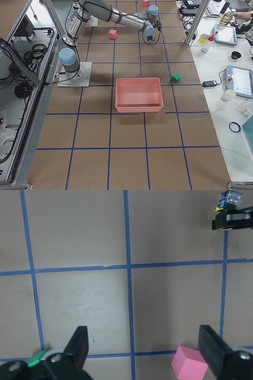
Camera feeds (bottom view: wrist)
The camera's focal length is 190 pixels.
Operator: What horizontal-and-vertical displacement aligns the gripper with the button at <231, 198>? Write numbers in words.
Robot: right by seventeen centimetres, up by sixteen centimetres
